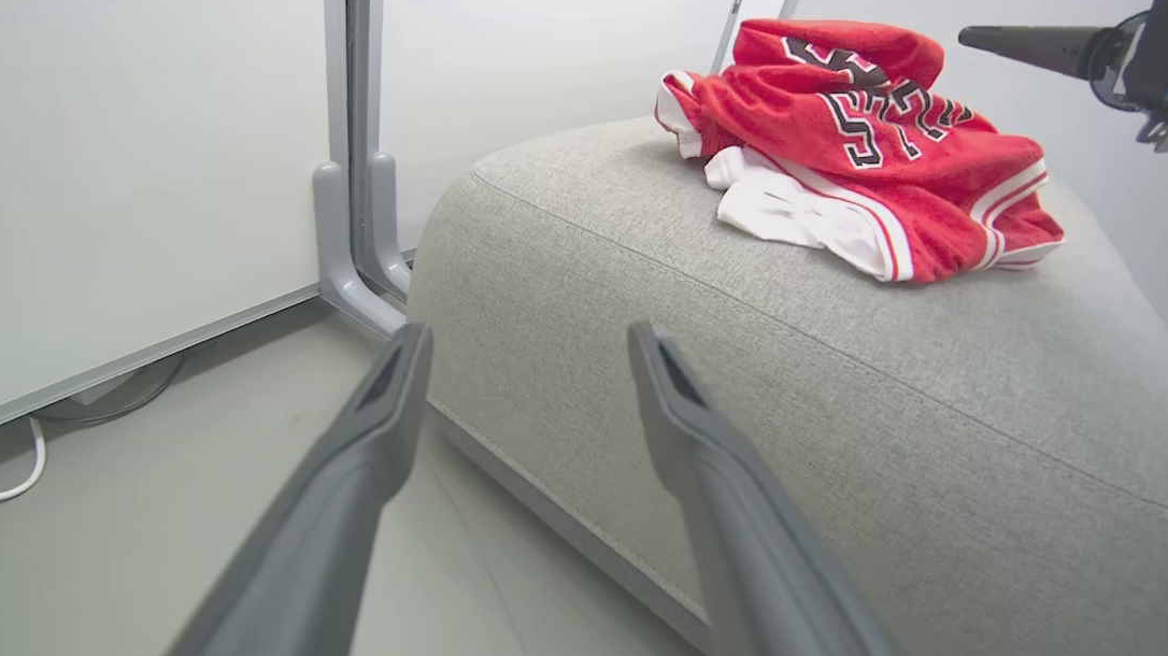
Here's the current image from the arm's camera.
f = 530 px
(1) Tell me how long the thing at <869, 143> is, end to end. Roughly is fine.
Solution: 28 cm
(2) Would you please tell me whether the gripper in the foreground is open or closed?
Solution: The gripper is open.
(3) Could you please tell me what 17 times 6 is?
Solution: It is 102.
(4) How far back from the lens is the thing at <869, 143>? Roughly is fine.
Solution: 34 cm
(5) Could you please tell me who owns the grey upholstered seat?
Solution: I'm sorry, but the photo can't tell me who owns it.
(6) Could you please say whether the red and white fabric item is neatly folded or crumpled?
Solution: It is crumpled.
